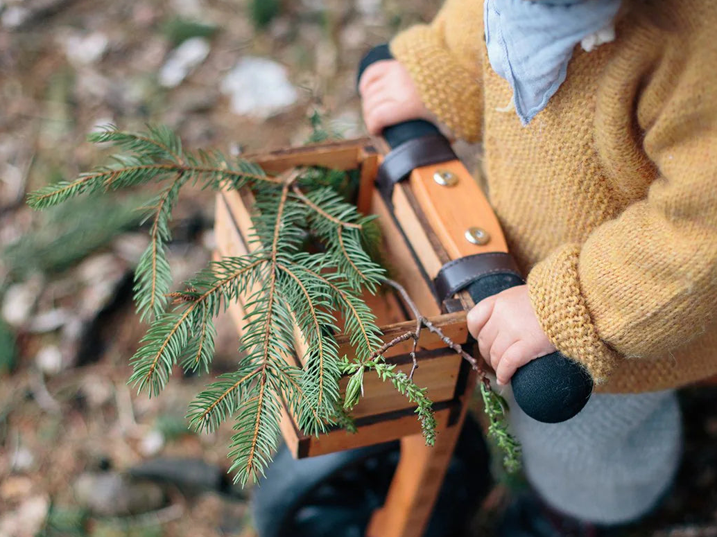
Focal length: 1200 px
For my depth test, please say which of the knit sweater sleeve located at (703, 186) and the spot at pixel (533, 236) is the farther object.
That's the spot at pixel (533, 236).
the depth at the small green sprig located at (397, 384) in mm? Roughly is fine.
It's roughly 736 mm from the lens.
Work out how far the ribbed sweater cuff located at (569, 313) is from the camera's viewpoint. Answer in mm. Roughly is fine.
I'd say 744 mm.
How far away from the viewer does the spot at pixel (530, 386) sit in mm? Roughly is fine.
It's about 765 mm away.
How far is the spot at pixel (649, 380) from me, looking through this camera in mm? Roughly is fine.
I'd estimate 835 mm.
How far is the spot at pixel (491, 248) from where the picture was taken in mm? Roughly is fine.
I'd estimate 811 mm.
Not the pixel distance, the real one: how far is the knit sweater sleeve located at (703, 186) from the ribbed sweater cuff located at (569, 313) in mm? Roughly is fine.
approx 115 mm
